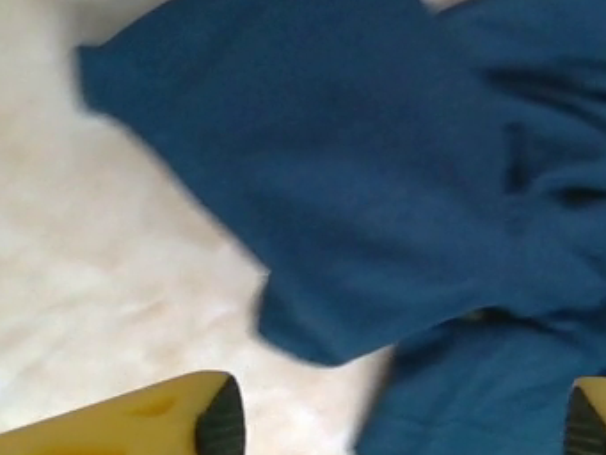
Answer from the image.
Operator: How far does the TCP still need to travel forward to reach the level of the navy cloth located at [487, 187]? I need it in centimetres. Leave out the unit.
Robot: 19.4
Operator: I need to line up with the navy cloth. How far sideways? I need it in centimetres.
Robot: right 3.6
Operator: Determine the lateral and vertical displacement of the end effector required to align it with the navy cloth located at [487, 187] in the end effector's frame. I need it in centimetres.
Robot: right 3.6; down 7.3
